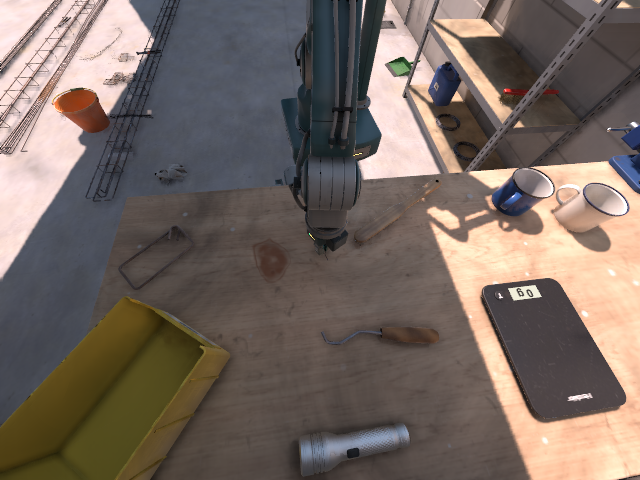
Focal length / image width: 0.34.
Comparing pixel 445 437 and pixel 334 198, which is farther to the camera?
pixel 445 437

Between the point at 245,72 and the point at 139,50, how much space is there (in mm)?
1172

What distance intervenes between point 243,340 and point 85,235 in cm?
169.3

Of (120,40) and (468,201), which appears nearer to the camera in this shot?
(468,201)

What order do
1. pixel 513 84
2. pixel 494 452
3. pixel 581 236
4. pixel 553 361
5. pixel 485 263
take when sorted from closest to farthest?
pixel 494 452
pixel 553 361
pixel 485 263
pixel 581 236
pixel 513 84

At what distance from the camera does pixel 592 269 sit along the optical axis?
0.52 m

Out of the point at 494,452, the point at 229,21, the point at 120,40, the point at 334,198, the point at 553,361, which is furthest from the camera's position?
the point at 229,21

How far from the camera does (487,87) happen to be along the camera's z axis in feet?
4.53

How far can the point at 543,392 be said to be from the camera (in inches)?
15.58

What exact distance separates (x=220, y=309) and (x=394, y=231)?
0.40 metres

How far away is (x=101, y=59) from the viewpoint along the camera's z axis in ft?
7.74

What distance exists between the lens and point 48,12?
272.6 centimetres

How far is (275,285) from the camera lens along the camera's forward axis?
481mm

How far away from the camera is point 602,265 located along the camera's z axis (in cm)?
52.8

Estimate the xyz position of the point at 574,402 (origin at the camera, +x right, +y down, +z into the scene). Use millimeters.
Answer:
(416, 266, 391)

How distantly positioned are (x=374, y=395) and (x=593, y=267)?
0.56 m

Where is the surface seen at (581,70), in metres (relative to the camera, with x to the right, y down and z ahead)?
(1.370, -0.888, 1.252)

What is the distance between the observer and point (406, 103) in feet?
7.25

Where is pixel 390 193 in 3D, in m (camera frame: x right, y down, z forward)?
(0.177, -0.117, 0.599)

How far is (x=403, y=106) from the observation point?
2.19 m

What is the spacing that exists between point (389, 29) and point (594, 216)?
3417mm

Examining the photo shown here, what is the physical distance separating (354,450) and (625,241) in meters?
0.76
